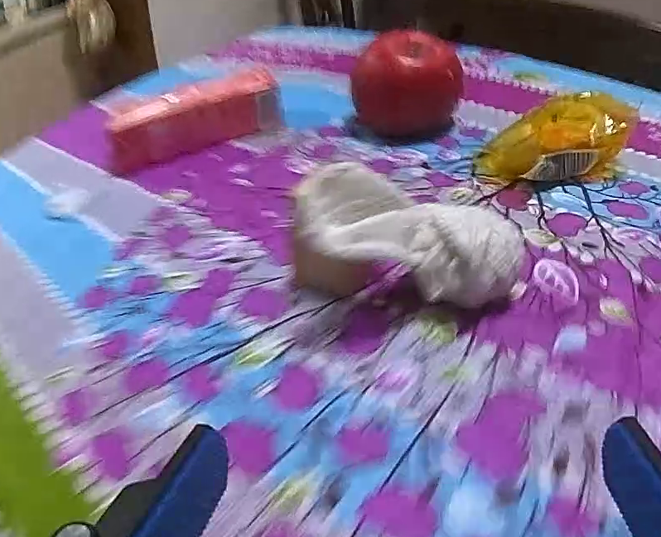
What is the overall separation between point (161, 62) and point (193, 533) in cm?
152.4

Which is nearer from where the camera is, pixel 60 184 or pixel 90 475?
pixel 90 475

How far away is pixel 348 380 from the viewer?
17.6 cm

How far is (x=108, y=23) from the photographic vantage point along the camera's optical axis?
48.84 inches

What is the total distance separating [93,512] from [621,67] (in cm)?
102.6

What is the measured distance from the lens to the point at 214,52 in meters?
0.61

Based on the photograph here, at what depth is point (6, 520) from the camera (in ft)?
0.45

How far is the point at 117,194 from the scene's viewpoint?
31.0 centimetres

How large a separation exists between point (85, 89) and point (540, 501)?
5.669 feet

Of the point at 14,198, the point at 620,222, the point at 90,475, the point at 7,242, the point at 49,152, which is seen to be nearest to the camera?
the point at 90,475

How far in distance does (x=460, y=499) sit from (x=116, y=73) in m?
1.64

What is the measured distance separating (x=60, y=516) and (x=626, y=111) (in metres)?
0.35

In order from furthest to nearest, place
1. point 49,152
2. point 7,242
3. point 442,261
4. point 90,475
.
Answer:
1. point 49,152
2. point 7,242
3. point 442,261
4. point 90,475

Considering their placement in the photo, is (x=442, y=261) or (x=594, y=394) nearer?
(x=594, y=394)

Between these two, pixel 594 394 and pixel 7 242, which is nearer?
pixel 594 394

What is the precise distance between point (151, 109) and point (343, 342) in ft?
0.89

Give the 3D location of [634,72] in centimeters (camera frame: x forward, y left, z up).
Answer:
(79.4, -56.2, 39.1)

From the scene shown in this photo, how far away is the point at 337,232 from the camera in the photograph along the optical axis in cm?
19.2

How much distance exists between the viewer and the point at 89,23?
1197 mm

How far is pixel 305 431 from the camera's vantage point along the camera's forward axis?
16.1 centimetres

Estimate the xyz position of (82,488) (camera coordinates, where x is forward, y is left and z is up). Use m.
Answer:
(0.148, 0.088, -0.072)

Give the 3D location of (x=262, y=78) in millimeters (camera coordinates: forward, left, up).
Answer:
(386, 58, 152)

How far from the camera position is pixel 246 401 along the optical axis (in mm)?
172
